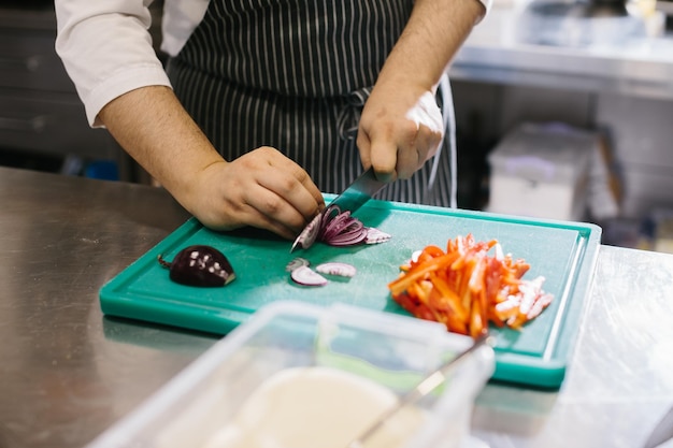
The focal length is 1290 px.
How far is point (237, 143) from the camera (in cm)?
157.1
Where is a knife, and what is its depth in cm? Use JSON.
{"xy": [343, 204], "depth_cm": 131.3}
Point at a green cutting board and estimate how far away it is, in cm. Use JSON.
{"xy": [371, 277], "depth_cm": 120.6}
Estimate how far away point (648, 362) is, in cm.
109.0
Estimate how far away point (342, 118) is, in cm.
154.2
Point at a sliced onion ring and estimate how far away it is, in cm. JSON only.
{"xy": [337, 269], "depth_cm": 121.4}
